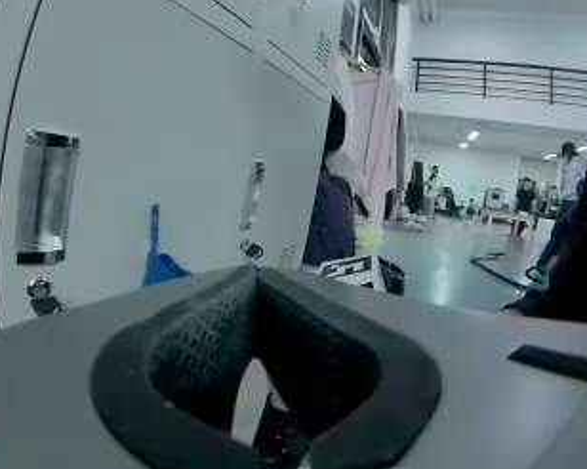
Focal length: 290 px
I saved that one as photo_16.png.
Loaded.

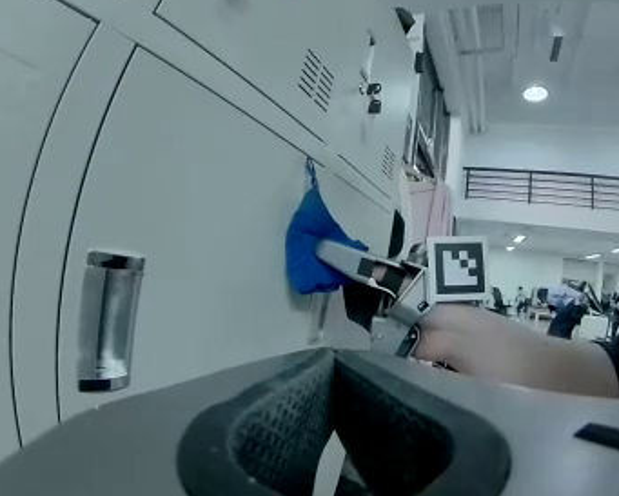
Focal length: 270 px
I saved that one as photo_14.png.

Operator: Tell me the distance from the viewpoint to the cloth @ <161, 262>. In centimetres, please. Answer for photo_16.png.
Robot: 27.5 centimetres
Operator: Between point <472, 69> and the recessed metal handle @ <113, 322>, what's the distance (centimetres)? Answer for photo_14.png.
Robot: 555.4 centimetres
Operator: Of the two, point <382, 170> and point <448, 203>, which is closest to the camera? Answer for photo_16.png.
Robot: Point <382, 170>
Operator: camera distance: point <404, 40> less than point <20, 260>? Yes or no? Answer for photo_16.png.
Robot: No
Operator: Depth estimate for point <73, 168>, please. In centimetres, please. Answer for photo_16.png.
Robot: 18.8 centimetres
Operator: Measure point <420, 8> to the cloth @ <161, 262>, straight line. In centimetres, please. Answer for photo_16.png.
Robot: 604.1 centimetres
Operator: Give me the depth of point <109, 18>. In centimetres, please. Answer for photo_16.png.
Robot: 15.6 centimetres
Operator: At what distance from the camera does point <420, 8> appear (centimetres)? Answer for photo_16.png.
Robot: 402.6 centimetres
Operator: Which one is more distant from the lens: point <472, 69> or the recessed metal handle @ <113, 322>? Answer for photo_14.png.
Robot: Point <472, 69>
